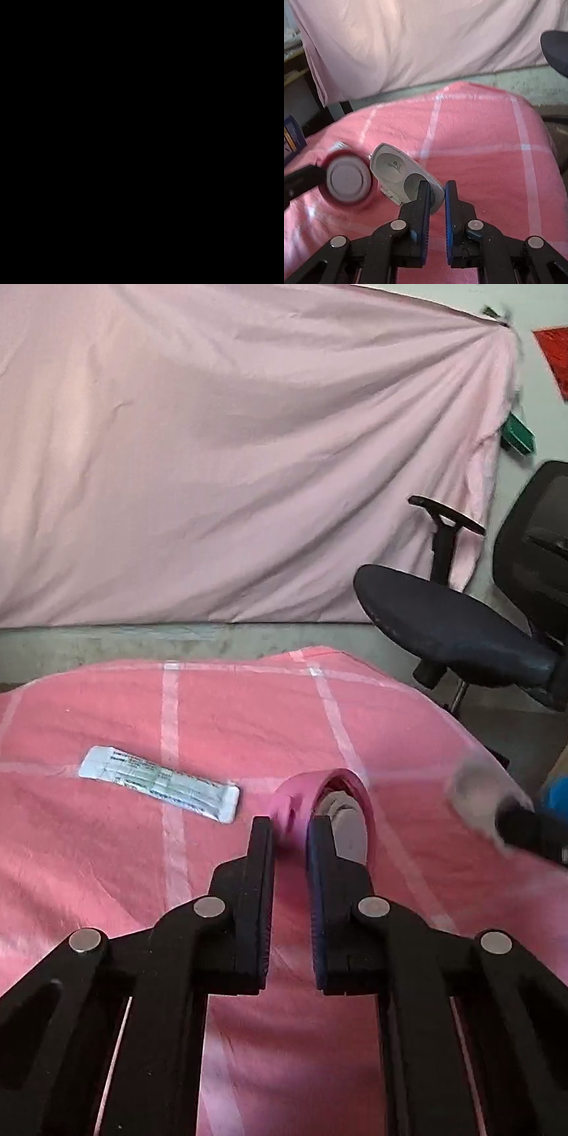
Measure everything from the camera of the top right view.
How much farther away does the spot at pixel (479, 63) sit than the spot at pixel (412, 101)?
About 69.1cm
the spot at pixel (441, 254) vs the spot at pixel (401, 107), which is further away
The spot at pixel (401, 107)
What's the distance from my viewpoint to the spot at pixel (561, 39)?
About 48.4cm
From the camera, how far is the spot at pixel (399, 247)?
About 7.0cm
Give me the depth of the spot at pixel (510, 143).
About 17.9cm
